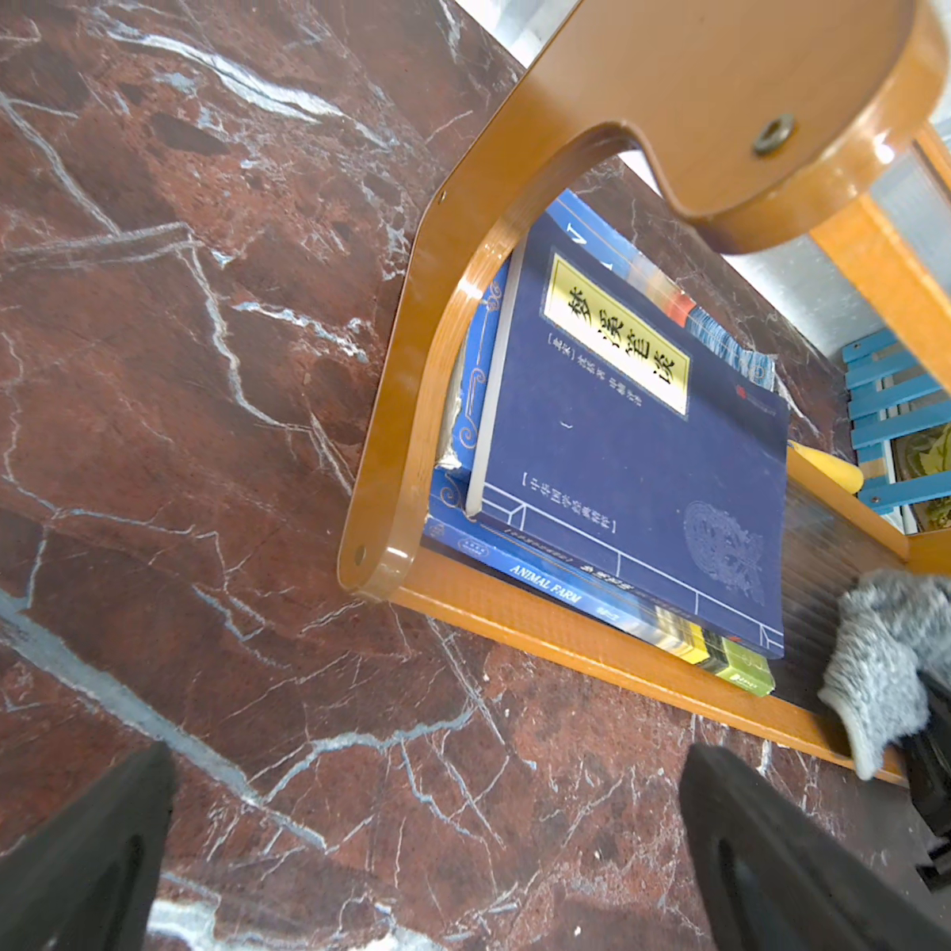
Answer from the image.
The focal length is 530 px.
fingertip approach offset of the grey cloth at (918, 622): 192 millimeters
the grey cloth L/R of the jaws: right
